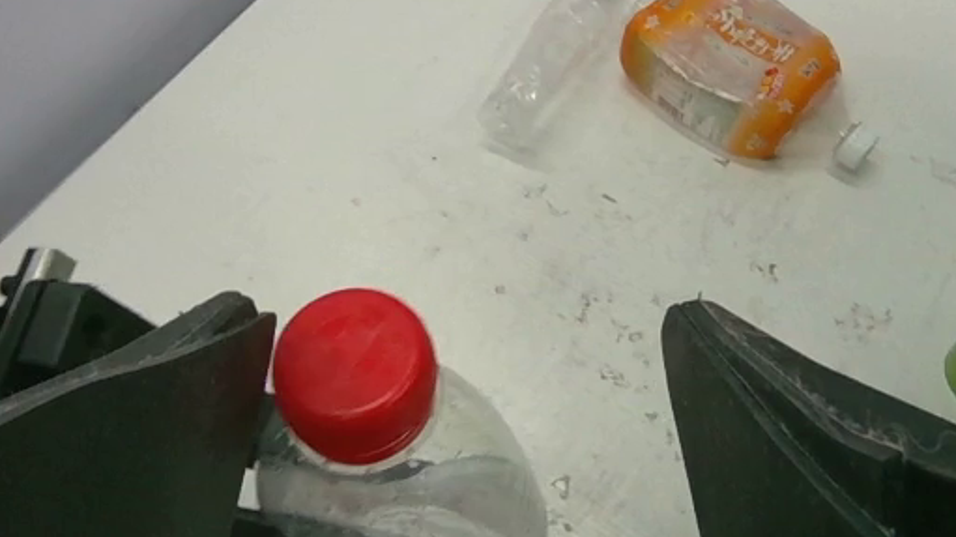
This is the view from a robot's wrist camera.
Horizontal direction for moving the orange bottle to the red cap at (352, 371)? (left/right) Left
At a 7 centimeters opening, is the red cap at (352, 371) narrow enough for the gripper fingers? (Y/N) Y
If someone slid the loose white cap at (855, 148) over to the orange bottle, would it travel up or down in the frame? Up
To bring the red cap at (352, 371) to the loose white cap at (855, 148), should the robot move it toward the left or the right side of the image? Right
